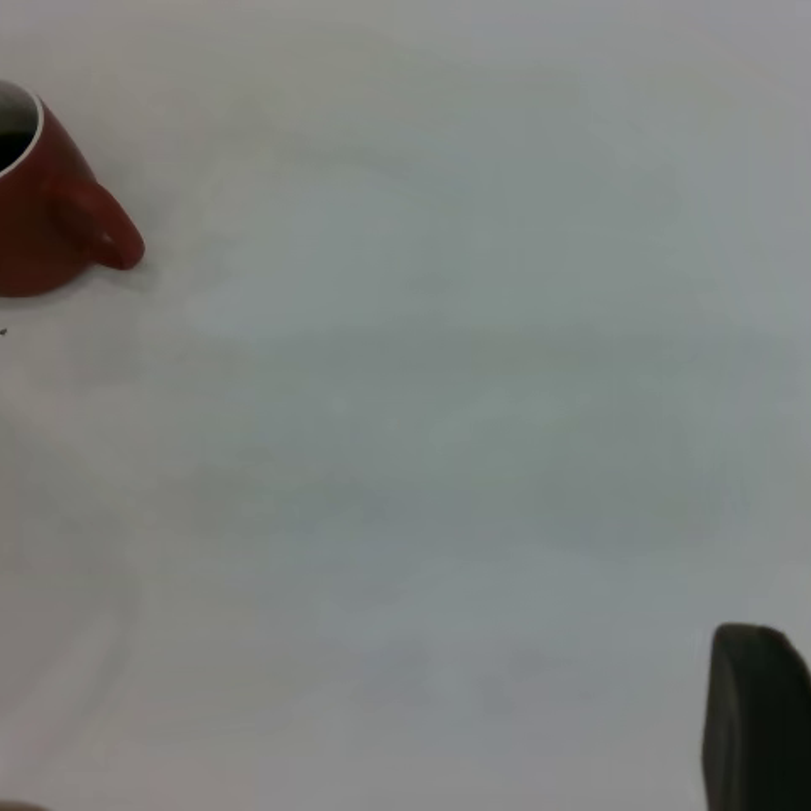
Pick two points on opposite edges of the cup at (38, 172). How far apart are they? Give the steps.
Real size ≈ 11.0 cm
Endpoints: (38, 97), (38, 294)
Size in the image = 294 − 97 = 197 px
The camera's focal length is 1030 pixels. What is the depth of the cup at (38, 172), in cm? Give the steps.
Distance from the camera = focal length × real size ÷ size in the image = 1030 × 11.0 ÷ 197 = 57.5 cm
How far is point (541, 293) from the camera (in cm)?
57.9
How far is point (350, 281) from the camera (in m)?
0.584
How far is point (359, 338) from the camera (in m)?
0.565
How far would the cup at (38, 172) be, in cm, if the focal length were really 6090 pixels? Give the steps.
Distance from the camera = focal length × real size ÷ size in the image = 6090 × 11.0 ÷ 197 = 340.1 cm
